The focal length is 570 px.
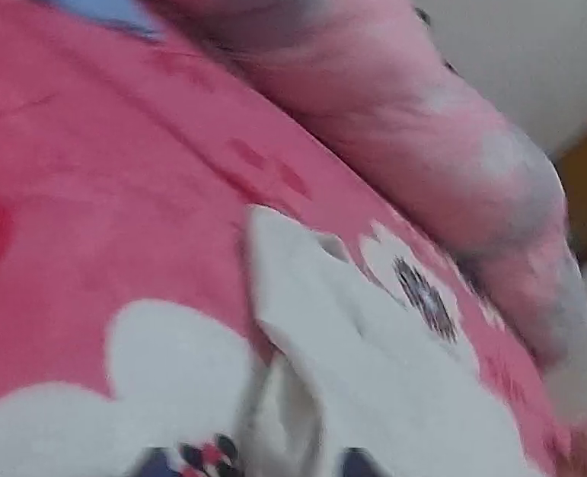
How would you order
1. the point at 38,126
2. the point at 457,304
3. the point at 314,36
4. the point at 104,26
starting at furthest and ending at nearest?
the point at 457,304 > the point at 314,36 > the point at 104,26 > the point at 38,126

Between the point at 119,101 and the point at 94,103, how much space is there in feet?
0.118

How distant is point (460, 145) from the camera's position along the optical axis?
842 mm

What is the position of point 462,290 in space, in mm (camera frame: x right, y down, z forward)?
(285, 81, 928)

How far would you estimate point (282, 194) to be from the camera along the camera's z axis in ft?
1.723

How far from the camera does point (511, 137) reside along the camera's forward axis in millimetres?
956

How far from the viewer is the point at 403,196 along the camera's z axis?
0.856 metres

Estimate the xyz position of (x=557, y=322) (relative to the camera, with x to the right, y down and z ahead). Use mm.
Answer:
(580, 164, 1141)

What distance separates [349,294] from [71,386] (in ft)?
0.824

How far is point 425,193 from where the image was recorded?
85.3cm

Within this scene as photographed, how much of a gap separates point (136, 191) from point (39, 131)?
6.3cm

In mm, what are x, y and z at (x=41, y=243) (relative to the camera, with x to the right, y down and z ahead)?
(-96, -1, 203)

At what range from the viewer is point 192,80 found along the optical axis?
56.0 centimetres

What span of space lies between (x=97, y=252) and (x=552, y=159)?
9.623ft

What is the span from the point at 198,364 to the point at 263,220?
15.9 cm

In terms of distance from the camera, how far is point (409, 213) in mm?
899

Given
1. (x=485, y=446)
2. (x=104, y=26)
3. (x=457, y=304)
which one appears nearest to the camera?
(x=485, y=446)

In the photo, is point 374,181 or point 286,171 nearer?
point 286,171

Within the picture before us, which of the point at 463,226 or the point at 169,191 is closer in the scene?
the point at 169,191

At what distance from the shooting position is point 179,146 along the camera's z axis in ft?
1.318

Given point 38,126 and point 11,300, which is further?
point 38,126

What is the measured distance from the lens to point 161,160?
359 millimetres

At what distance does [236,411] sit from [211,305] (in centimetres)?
6.3
